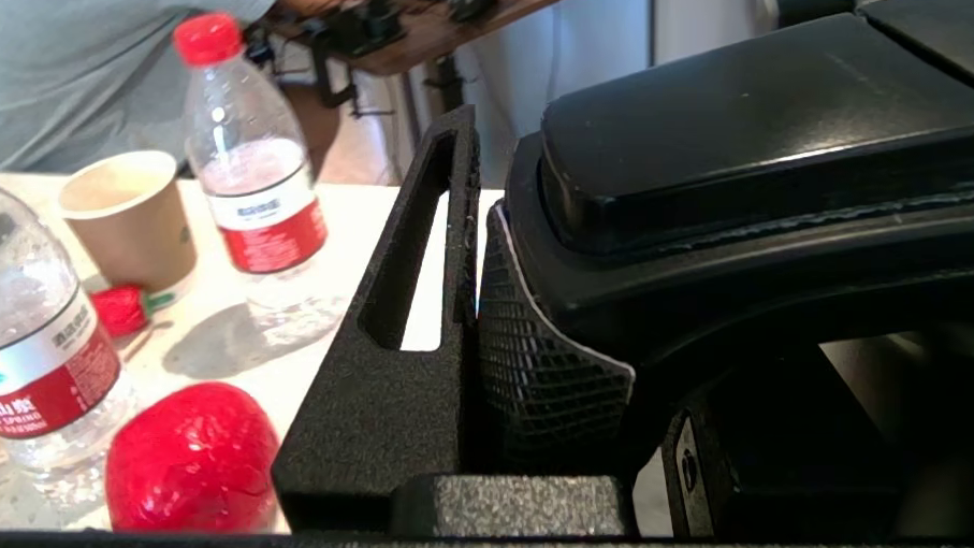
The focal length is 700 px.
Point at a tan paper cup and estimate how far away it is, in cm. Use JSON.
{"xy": [120, 205], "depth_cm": 45.2}
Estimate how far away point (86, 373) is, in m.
0.344
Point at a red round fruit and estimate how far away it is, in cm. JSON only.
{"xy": [192, 452], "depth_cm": 31.6}
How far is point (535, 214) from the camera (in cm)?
7.9
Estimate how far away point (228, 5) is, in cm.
78.7
